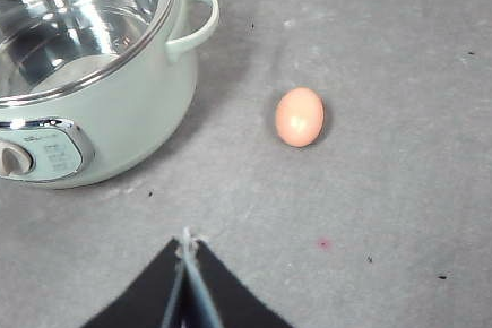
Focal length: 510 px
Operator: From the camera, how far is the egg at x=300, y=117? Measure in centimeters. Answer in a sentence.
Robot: Relative to the camera, the egg at x=300, y=117 sits at a depth of 44.8 centimeters.
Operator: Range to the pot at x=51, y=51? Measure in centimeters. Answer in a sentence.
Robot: The distance between the lens and the pot at x=51, y=51 is 53.6 centimeters.
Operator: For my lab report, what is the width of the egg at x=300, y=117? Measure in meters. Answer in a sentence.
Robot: To grasp the egg at x=300, y=117, the gripper must open about 0.044 meters.
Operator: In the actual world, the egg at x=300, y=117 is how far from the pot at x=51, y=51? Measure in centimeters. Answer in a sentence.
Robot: The vector from the egg at x=300, y=117 to the pot at x=51, y=51 has a length of 26.8 centimeters.
